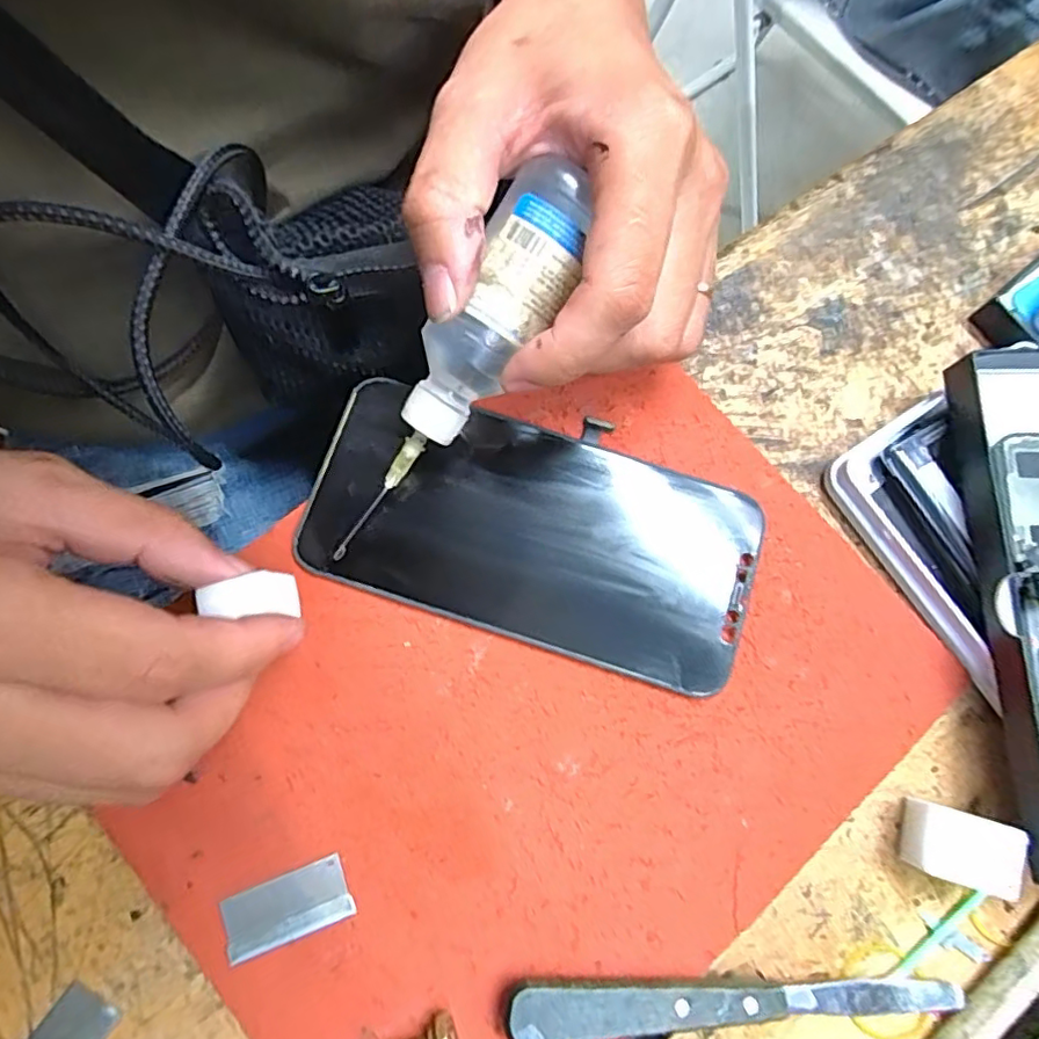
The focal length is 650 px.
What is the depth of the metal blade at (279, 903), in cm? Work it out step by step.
Opposite edges: (225, 934), (346, 884)
True span ≈ 4.1 cm
Apparent span = √((346 - 225)² + (934 - 884)²) = 131 px
Distance = focal length · true span / apparent span = 650 · 4.1 / 131 = 20.3 cm
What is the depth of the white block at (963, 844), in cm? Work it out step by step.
Opposite edges: (899, 829), (1028, 868)
True span ≈ 4.3 cm
Apparent span = √((1028 - 899)² + (868 - 829)²) = 135 px
Distance = focal length · true span / apparent span = 650 · 4.3 / 135 = 20.7 cm
